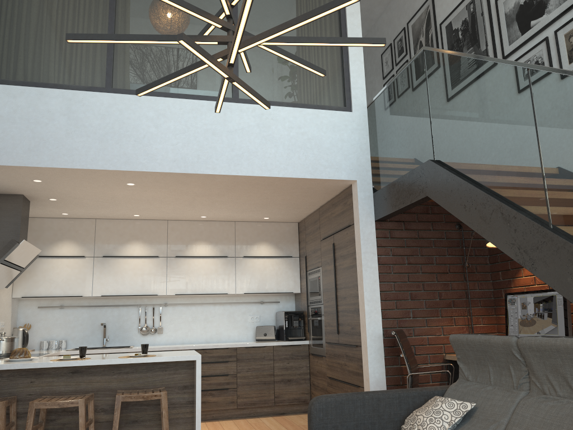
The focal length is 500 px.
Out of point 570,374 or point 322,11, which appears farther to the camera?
point 570,374

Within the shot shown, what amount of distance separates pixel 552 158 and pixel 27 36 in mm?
4232

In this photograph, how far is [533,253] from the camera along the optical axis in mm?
2716

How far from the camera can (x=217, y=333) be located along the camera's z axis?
648cm

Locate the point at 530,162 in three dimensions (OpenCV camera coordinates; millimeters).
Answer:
(1382, -297, 2815)

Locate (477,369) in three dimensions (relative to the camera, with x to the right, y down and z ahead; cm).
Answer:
(116, 94, 301)

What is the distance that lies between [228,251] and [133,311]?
1408mm

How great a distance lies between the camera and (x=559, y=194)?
261cm

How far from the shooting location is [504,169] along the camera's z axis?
303 centimetres

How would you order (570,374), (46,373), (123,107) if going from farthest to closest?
(123,107) > (46,373) > (570,374)

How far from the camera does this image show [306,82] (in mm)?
4907

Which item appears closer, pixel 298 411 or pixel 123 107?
pixel 123 107

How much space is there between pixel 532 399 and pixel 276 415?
3976mm

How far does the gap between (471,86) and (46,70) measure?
11.4ft

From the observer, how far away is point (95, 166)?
419 centimetres

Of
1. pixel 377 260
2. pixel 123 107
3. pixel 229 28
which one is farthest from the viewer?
pixel 377 260

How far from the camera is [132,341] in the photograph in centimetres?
620

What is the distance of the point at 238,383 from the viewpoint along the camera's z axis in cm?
585

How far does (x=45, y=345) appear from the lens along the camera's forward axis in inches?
231

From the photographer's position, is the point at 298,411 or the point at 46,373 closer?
the point at 46,373

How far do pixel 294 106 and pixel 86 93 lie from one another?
187cm

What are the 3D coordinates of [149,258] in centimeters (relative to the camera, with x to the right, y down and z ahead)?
(-170, 54, 615)

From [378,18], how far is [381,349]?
5289 mm
